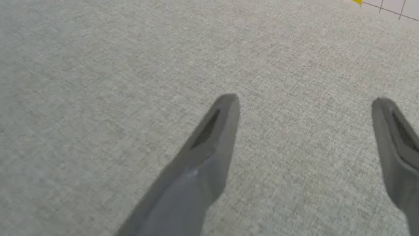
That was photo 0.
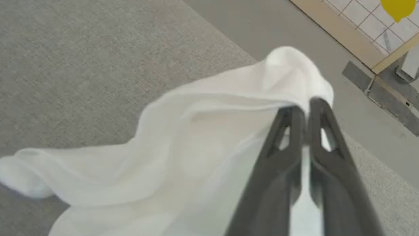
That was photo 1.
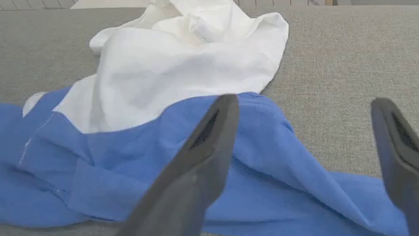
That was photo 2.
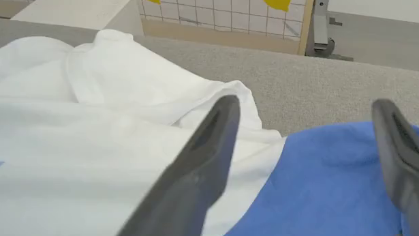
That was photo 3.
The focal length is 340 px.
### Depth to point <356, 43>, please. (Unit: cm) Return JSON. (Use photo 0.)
{"result_cm": 20.7}

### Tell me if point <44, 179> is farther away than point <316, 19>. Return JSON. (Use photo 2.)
{"result": false}

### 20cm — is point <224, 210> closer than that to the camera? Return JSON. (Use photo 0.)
{"result": true}

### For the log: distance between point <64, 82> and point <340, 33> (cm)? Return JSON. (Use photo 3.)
{"result_cm": 102.5}

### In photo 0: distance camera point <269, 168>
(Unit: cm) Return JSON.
{"result_cm": 14.2}

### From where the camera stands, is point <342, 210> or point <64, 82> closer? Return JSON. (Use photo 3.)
{"result": "point <342, 210>"}

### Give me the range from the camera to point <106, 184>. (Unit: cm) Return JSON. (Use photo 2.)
{"result_cm": 22.3}

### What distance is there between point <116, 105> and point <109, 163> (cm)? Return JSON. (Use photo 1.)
{"result_cm": 5.2}

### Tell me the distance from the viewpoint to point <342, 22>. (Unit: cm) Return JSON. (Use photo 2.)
{"result_cm": 34.7}

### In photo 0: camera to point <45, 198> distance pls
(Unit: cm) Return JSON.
{"result_cm": 14.5}

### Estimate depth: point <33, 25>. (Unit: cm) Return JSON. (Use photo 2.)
{"result_cm": 44.2}

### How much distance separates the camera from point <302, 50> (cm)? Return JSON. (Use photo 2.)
{"result_cm": 31.5}

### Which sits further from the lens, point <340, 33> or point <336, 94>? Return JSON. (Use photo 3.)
{"result": "point <340, 33>"}

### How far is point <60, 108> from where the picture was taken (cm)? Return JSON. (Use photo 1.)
{"result_cm": 21.4}

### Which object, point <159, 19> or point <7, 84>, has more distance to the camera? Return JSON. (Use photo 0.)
{"result": "point <159, 19>"}

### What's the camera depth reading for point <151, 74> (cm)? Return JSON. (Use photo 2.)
{"result_cm": 25.7}

